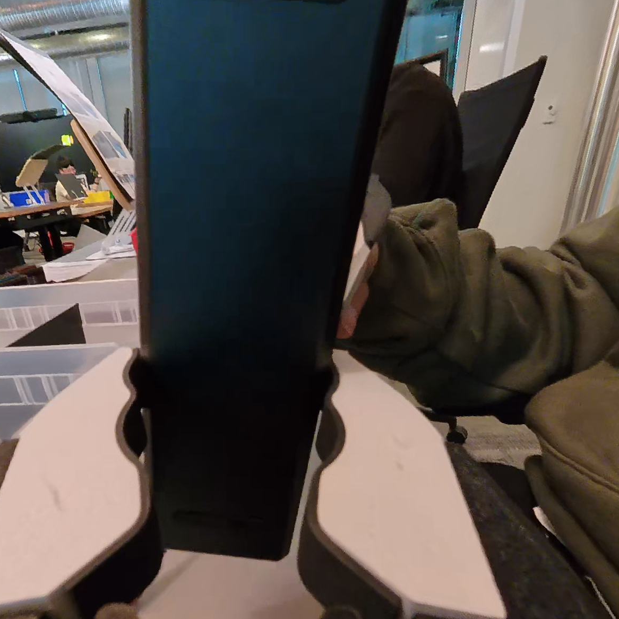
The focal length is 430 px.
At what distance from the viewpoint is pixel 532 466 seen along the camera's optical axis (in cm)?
32.6

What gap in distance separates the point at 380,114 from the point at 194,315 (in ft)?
0.184

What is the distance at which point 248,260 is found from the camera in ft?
0.328

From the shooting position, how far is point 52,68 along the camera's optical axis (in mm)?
1170

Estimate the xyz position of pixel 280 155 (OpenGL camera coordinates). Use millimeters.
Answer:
(-8, 30, -94)

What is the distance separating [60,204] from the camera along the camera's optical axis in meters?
3.334

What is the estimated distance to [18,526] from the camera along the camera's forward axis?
2.27 inches

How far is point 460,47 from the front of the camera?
4.950 metres

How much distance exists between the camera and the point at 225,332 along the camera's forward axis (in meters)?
0.104

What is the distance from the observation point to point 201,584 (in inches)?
8.08

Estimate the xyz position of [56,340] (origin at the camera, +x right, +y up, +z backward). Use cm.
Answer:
(-27.5, -3.2, -42.0)

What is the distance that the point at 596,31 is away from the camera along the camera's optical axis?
3.782 metres

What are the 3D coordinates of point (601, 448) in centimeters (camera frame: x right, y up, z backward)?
(16.0, -8.2, -26.6)
